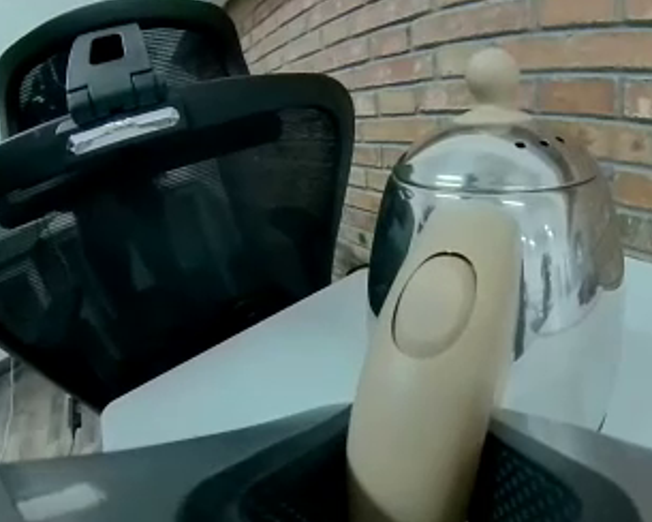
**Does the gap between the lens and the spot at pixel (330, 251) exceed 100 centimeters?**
nope

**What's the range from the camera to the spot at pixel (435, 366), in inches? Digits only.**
3.0

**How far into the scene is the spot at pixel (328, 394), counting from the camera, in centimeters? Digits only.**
28.5

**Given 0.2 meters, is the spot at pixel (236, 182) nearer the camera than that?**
nope

